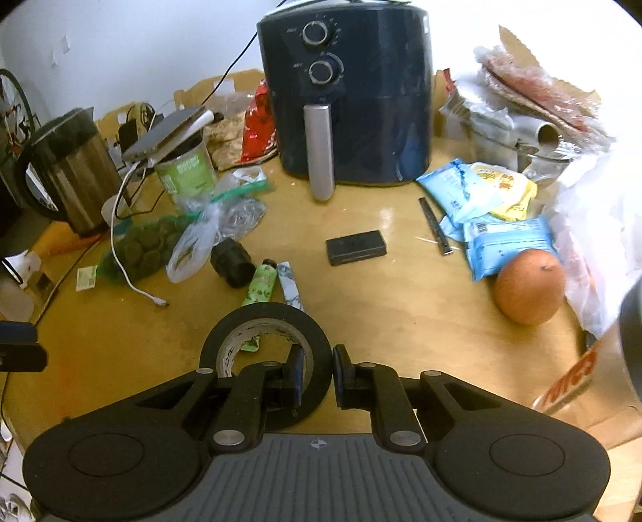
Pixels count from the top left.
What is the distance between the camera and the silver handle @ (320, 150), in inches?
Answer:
13.8 in
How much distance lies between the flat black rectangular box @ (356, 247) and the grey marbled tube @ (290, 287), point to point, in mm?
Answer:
90 mm
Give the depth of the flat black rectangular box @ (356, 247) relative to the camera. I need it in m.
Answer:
0.350 m
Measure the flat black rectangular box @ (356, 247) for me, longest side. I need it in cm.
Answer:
7.0 cm
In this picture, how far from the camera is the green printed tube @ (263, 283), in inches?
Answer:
12.7 in
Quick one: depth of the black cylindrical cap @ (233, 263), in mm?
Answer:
327 mm
